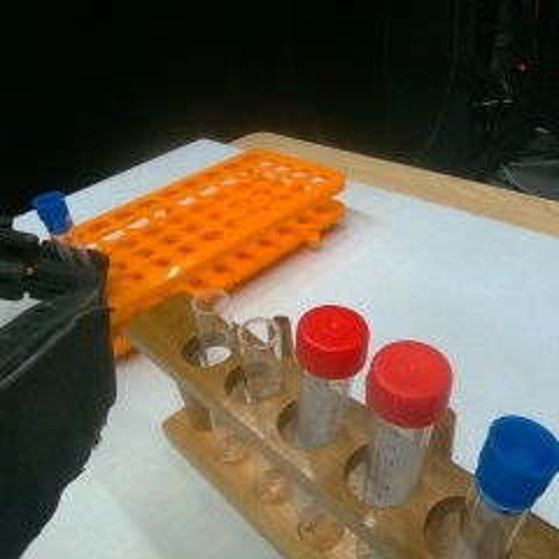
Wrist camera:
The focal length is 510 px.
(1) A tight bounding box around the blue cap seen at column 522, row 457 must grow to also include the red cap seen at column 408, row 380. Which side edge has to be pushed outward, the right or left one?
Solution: left
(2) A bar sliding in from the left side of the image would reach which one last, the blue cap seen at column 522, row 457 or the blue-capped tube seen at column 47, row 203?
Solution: the blue cap
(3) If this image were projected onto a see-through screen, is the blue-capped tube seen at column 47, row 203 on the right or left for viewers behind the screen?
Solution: right
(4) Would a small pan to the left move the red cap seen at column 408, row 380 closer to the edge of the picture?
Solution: yes
